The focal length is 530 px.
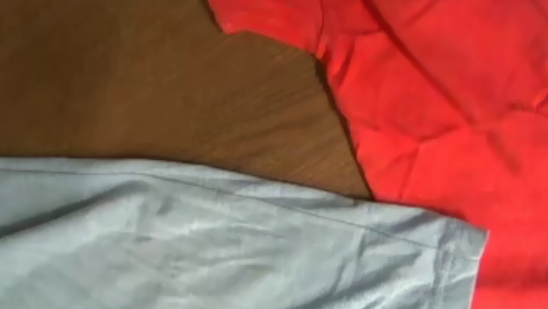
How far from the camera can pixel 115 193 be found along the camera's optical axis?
1.041ft

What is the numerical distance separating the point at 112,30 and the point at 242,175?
0.117m

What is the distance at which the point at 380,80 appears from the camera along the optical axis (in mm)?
303

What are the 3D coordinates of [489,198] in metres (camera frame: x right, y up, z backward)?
(0.122, -0.025, -0.296)

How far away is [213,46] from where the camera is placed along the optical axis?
31.4cm

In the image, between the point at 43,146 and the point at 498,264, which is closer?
the point at 498,264

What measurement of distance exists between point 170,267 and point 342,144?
0.124 m

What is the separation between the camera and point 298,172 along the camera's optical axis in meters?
0.310

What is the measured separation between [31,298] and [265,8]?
0.731ft

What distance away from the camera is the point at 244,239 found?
12.23 inches

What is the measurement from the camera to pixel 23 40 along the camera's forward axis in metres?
0.325

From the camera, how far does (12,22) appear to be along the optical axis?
12.81 inches

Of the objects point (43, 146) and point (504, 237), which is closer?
point (504, 237)

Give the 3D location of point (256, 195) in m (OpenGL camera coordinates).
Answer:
(-0.010, -0.024, -0.311)

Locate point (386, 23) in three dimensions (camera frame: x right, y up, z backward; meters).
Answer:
(0.062, 0.072, -0.293)

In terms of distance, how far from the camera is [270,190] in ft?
1.018

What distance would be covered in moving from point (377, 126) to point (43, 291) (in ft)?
0.730

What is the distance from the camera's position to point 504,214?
29.5 cm

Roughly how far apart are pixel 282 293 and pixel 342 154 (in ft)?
0.290

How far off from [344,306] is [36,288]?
0.185m
